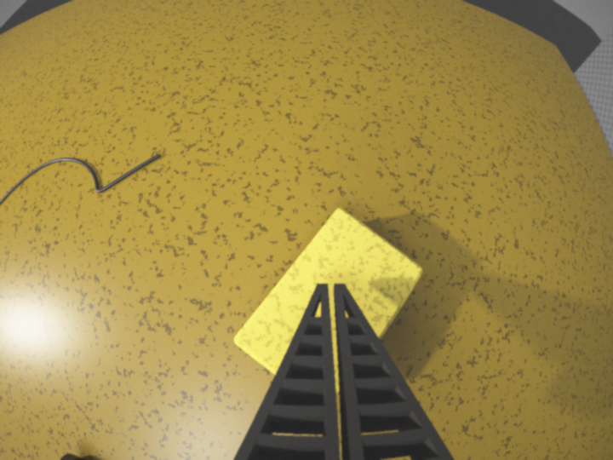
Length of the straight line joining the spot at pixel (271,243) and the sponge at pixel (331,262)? 5.1 centimeters.
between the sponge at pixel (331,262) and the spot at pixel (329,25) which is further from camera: The spot at pixel (329,25).
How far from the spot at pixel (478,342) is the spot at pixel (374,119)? 18.3 centimeters.
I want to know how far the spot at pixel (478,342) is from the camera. 16.6 centimeters.
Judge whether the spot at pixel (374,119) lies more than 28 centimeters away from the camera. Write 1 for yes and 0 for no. 0
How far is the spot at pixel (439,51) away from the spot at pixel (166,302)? 34.9 centimeters.
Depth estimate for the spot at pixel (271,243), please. 18.0 centimeters.
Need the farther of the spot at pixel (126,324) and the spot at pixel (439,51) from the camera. The spot at pixel (439,51).
